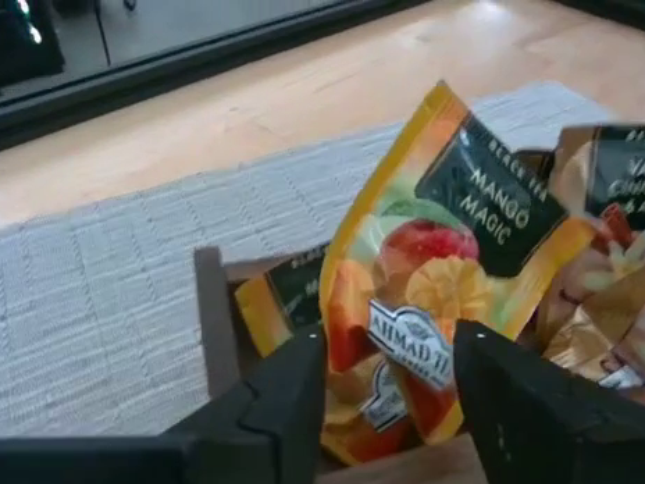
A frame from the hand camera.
If a sideways scanning beam hits the vanilla-cinnamon sachet seen at (x=640, y=237) after the orange-yellow mango sachet seen at (x=431, y=298), is it travelling toward the left or right?
right
If the right side of the image is trimmed away right up to the gripper, is the vanilla-cinnamon sachet seen at (x=640, y=237) removed?
yes
